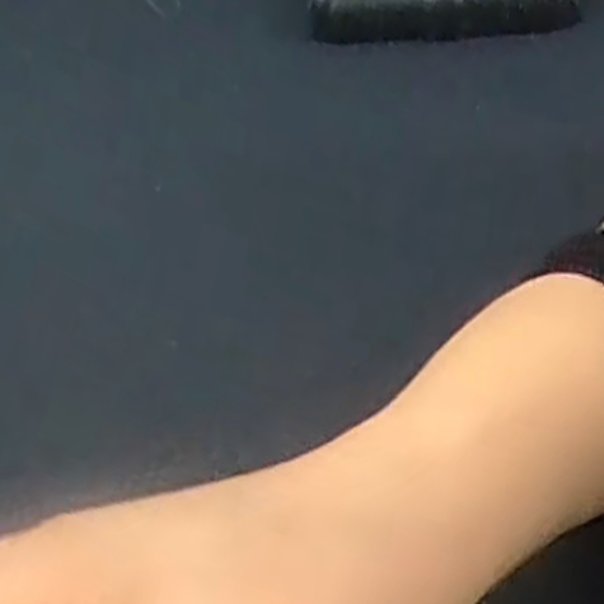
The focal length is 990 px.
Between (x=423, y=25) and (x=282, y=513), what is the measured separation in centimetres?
27.5

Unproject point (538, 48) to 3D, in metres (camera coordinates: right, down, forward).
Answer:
(0.098, -0.105, 0.399)

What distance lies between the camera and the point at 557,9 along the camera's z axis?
394 mm

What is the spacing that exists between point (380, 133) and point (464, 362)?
22.8cm

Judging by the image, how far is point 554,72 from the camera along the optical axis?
396mm

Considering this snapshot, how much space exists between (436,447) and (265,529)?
1.41 inches

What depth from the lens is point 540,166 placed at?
42.1 centimetres

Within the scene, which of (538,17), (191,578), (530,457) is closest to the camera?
(191,578)

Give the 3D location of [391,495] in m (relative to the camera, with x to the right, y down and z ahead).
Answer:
(0.016, 0.034, 0.178)

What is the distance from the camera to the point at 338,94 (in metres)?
0.415

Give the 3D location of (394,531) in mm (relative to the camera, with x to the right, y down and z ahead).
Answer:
(16, 40, 175)

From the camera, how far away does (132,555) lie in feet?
0.556

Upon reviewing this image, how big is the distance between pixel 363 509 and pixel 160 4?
0.326m

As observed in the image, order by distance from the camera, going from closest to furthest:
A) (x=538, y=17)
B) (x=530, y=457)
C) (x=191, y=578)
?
(x=191, y=578) → (x=530, y=457) → (x=538, y=17)

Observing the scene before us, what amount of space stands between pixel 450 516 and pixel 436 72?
0.860ft

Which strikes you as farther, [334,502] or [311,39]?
[311,39]

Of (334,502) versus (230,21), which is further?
(230,21)

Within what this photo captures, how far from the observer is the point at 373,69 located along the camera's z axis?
41.0 centimetres

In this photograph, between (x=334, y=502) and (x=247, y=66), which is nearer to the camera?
(x=334, y=502)

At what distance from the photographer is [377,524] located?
174mm

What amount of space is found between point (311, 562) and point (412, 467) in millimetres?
26

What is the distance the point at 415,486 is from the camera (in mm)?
180

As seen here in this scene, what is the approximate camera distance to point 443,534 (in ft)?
0.594
